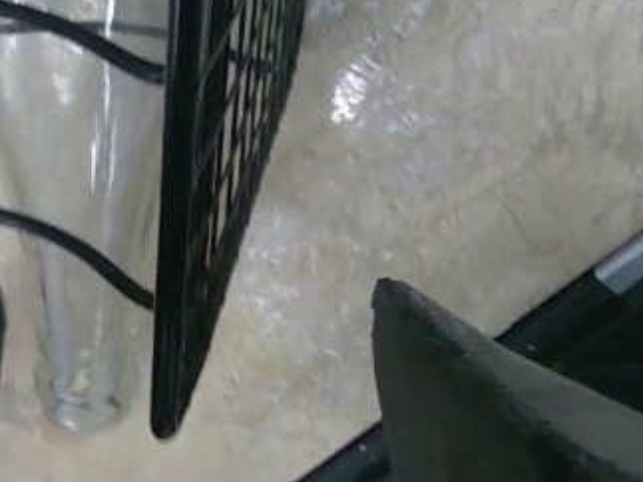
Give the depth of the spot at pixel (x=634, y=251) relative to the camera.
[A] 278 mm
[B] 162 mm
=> A
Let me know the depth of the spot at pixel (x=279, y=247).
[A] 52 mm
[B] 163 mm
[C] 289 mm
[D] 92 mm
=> C
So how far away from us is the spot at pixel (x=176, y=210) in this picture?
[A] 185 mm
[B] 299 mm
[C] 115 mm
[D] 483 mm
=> C
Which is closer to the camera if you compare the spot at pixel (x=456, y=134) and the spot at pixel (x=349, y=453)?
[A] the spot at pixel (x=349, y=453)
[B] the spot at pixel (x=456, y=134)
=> B
